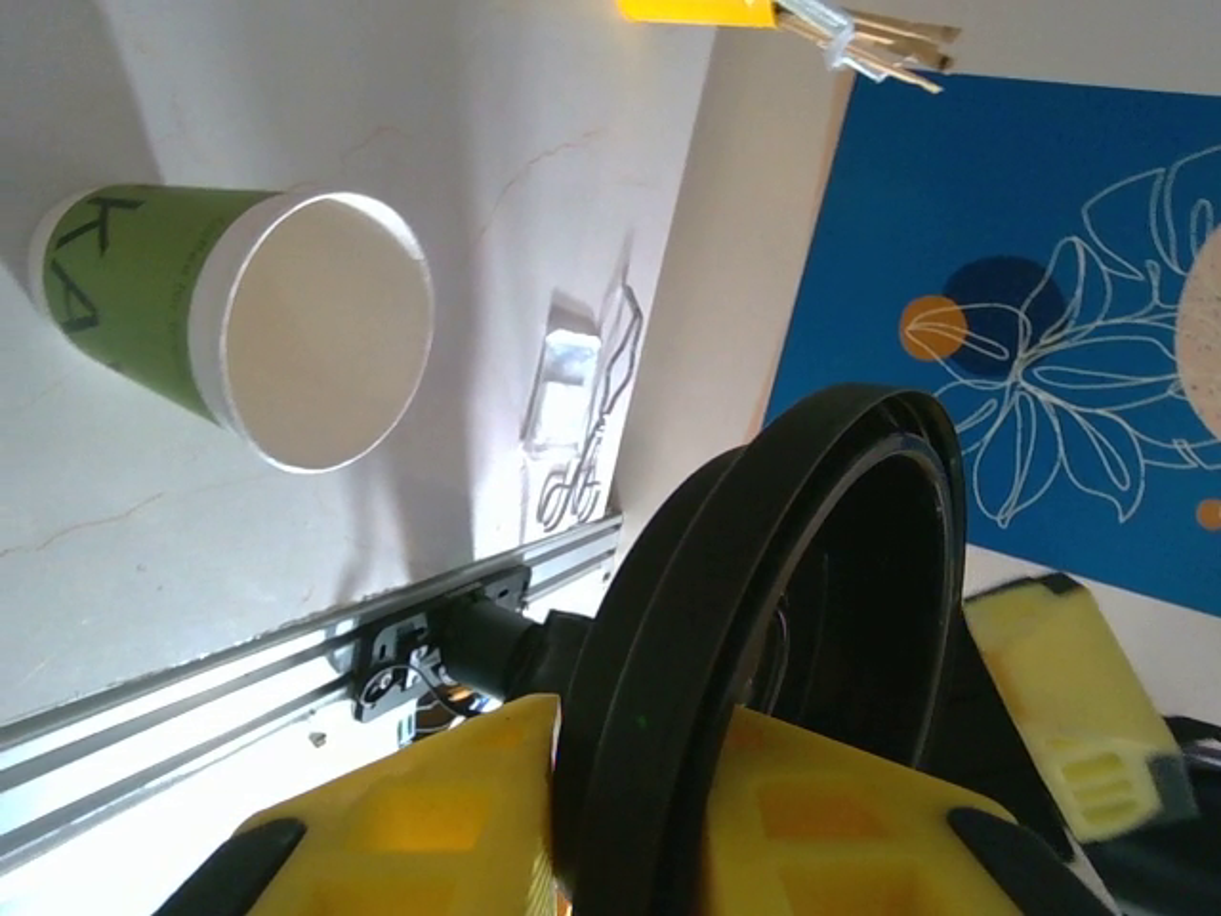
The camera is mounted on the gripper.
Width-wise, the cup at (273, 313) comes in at 7 cm.
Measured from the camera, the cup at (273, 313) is 28 cm away.
